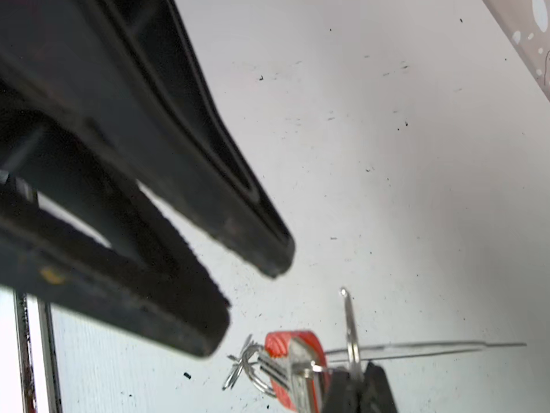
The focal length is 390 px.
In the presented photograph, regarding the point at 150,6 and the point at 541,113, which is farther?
the point at 541,113

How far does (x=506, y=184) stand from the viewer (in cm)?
49.6

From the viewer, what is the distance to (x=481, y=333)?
43.1 centimetres

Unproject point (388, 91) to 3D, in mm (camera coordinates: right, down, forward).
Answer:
(168, -159, 545)

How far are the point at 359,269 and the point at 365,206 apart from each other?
0.244 ft

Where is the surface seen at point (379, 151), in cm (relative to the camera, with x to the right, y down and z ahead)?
(14.4, -7.0, 51.0)

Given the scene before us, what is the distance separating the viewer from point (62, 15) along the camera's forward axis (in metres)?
0.057

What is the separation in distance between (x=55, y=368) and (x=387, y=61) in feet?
1.713

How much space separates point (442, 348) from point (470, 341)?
0.121ft

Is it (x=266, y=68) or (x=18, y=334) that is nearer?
(x=18, y=334)

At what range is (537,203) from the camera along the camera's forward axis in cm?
48.7

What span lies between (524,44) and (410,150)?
1.094ft

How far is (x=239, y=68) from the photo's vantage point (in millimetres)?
552

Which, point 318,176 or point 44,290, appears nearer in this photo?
point 44,290

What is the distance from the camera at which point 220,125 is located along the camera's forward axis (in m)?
0.089

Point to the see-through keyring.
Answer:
[436,346]

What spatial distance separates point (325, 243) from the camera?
0.467 metres

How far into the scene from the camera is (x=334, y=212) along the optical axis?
0.481 meters
